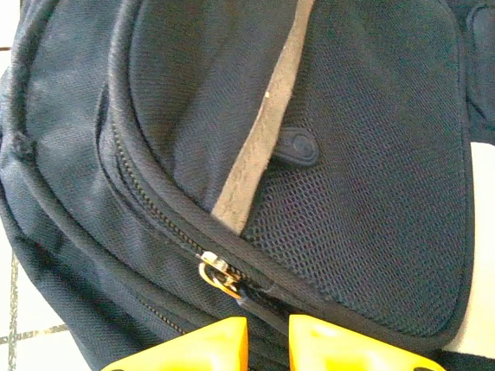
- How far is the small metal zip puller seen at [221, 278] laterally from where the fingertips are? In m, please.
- Roughly 0.014 m left.
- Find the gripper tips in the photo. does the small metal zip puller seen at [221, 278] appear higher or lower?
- The small metal zip puller seen at [221, 278] is higher in the photo.
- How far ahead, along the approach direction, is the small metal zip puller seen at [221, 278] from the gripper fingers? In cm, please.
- 1.5 cm in the pointing direction.
